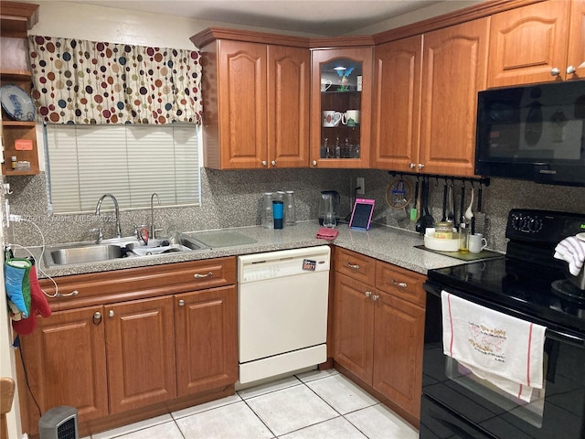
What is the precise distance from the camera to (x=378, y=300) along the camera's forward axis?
8.74ft

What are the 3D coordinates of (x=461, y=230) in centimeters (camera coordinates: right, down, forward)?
(94, 6, 267)

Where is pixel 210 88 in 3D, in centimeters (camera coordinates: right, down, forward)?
(-52, -83, 304)

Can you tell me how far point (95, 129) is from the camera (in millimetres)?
2891

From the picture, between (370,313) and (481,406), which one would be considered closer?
(481,406)

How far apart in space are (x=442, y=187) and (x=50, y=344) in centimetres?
235

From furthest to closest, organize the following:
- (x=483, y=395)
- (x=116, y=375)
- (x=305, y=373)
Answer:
1. (x=305, y=373)
2. (x=116, y=375)
3. (x=483, y=395)

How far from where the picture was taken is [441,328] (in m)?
2.18

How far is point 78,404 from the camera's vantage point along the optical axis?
2430mm

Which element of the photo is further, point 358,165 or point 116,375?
point 358,165

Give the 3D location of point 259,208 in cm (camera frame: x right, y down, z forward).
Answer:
(-24, -8, 346)

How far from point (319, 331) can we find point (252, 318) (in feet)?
1.61

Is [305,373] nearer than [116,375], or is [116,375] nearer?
[116,375]

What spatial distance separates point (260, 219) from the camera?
347 cm

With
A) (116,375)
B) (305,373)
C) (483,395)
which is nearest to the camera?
(483,395)

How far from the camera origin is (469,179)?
9.14 feet

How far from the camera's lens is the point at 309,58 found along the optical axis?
3162 mm

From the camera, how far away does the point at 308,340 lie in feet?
9.98

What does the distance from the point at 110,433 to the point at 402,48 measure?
270cm

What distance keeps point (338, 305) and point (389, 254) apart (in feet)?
1.99

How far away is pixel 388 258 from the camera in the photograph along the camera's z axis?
8.43ft

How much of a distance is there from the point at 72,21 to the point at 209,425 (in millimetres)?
2395

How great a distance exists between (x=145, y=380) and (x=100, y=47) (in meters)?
1.92
